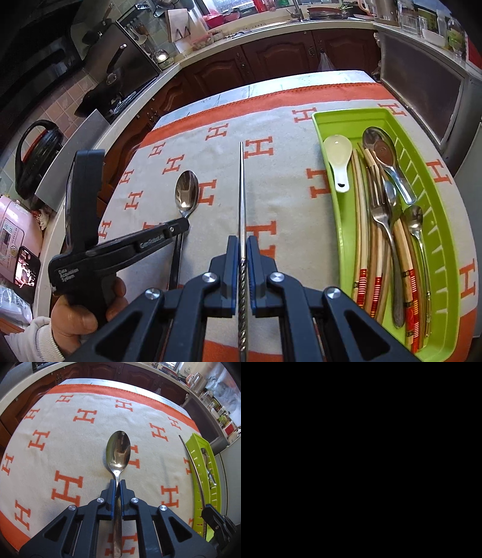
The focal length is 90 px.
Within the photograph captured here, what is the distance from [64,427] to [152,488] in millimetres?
195

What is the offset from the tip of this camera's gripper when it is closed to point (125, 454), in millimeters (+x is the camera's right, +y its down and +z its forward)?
(12, -38, 11)

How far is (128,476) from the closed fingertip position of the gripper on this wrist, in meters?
0.019

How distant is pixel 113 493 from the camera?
3.58 inches

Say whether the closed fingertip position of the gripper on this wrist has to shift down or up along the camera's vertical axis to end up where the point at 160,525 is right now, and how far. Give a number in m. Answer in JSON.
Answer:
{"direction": "down", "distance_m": 0.019}

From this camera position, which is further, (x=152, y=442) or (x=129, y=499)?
(x=152, y=442)

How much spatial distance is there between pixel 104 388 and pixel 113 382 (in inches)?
4.38

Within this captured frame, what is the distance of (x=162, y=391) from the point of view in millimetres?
682

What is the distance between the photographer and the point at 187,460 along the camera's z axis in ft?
0.624

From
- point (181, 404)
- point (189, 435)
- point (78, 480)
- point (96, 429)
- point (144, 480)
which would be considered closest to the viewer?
point (78, 480)

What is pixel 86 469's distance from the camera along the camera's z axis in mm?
131

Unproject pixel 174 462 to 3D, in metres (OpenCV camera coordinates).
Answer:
(0.121, 0.013, 0.175)

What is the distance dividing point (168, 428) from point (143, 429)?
92 millimetres

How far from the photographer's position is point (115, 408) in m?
0.207

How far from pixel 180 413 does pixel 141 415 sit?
0.254 m

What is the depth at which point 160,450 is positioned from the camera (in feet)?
0.589

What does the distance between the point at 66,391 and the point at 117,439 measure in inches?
10.38

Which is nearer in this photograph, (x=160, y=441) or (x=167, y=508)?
(x=167, y=508)

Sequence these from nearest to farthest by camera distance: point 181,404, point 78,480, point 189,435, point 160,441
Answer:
point 78,480 → point 160,441 → point 189,435 → point 181,404

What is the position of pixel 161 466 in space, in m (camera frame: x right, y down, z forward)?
(0.084, 0.018, 0.163)

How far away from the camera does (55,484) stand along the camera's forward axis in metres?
0.109

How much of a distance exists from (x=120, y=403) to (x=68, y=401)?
141 mm

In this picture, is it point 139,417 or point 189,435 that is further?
point 189,435

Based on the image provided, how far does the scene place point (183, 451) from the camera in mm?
199

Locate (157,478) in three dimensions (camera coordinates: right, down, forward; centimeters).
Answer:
(6.8, 3.9, 15.0)

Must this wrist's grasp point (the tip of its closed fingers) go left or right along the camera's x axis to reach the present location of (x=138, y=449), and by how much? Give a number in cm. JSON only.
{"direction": "right", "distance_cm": 3.7}

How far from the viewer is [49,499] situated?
0.097 m
